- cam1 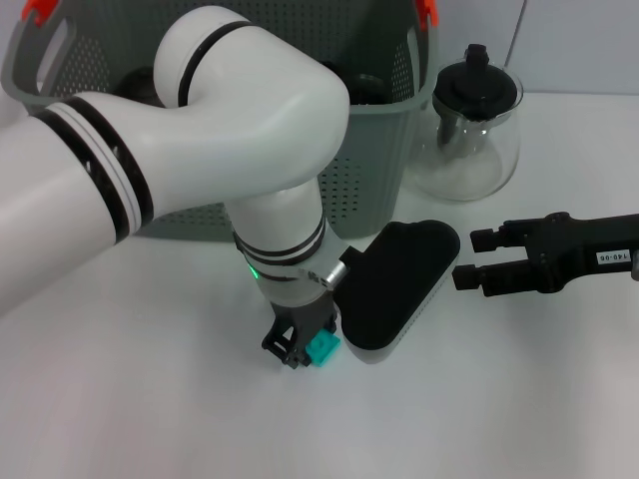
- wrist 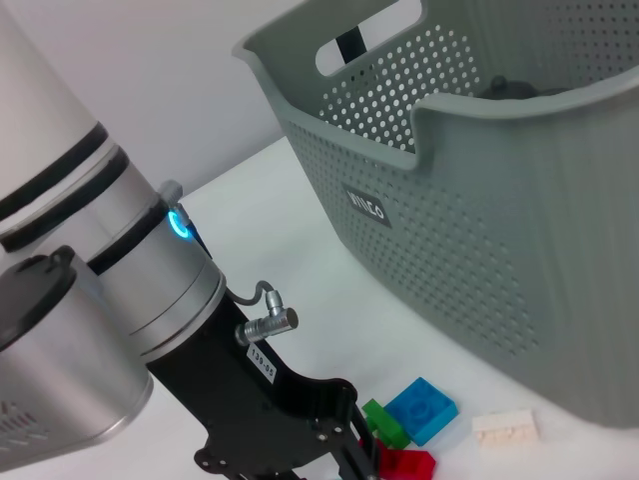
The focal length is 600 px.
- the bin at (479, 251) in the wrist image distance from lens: 28.2 centimeters
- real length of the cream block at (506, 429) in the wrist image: 3.2 centimeters
